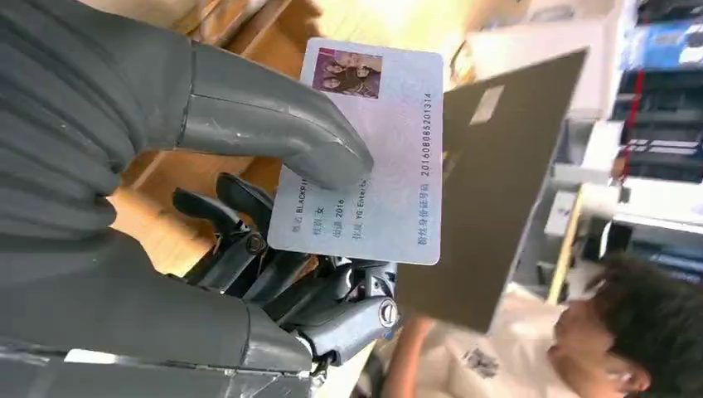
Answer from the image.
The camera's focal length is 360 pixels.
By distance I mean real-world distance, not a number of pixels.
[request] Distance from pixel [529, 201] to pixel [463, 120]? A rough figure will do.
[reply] approximately 17cm
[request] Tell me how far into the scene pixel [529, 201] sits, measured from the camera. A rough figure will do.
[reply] approximately 31cm
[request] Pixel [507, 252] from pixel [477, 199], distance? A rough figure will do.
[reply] approximately 7cm
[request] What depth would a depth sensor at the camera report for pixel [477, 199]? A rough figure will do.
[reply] approximately 35cm
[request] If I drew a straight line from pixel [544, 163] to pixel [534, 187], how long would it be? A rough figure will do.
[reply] approximately 3cm
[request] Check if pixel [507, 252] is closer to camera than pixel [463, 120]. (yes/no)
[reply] yes
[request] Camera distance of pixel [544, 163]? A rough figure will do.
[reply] approximately 32cm
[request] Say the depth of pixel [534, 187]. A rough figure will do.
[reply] approximately 31cm
